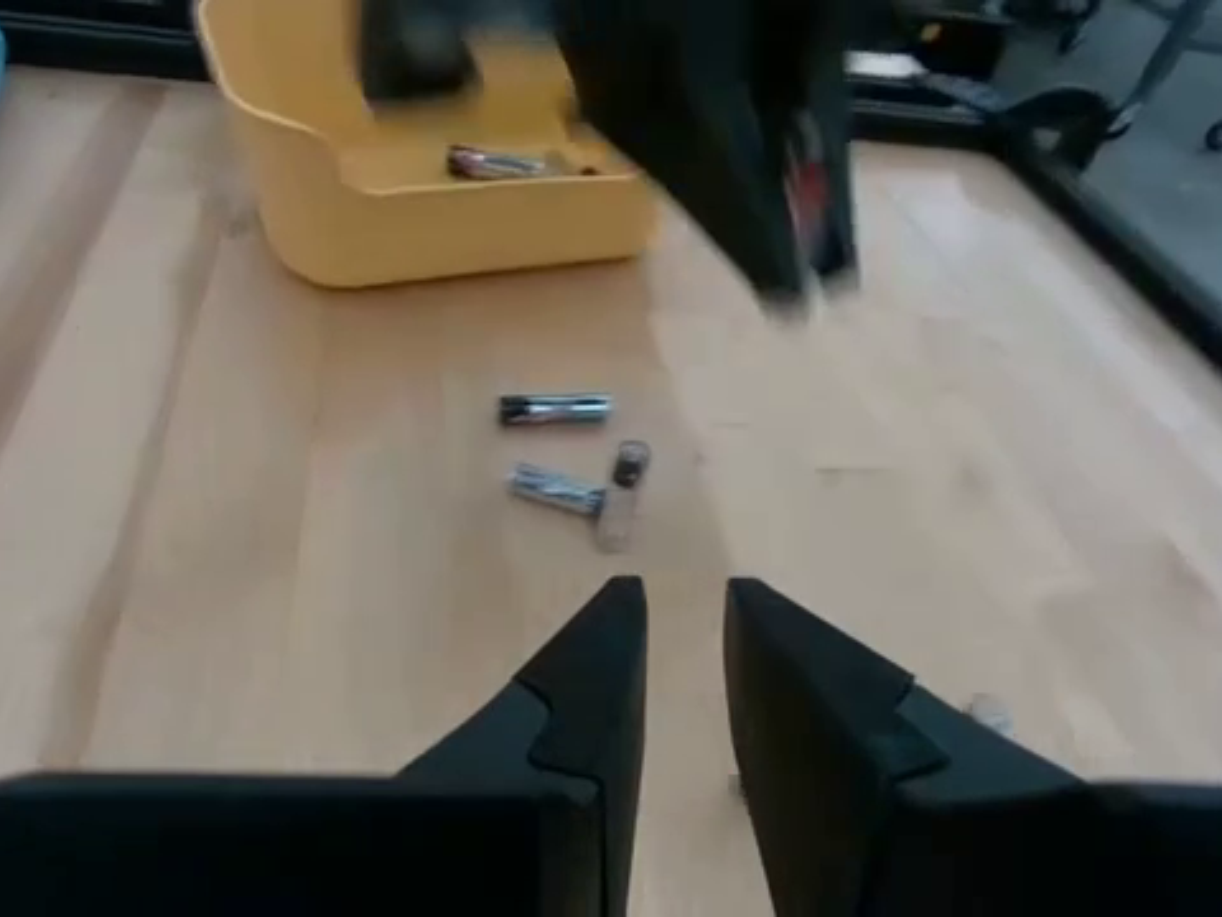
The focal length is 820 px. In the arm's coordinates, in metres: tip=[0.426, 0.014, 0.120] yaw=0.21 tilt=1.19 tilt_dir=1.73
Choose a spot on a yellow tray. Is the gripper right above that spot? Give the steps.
Yellow tray: pixel (342, 217)
Going straight down, the gripper lands: below the picture
Gap right in the picture ≈ -0.106 m
Gap up in the picture ≈ 0.225 m
Picture right, in the arm's axes = (cos(yaw), sin(yaw)) = (cos(0.21), sin(0.21)) = (0.978, 0.208)
Picture up, in the arm's axes = (-sin(yaw), cos(yaw)) = (-0.208, 0.978)
Move = gap right · picture right + gap up · picture up = -0.106 · (0.978, 0.208) + 0.225 · (-0.208, 0.978) = (-0.150, 0.198) m
Goal = tip + move = (0.426, 0.014) + (-0.150, 0.198) = (0.276, 0.212) m
Length of the move = √((-0.150)² + 0.198²) = 0.248 m
Lined up (within 0.02 m)? 0.248 ≥ 0.02, so no
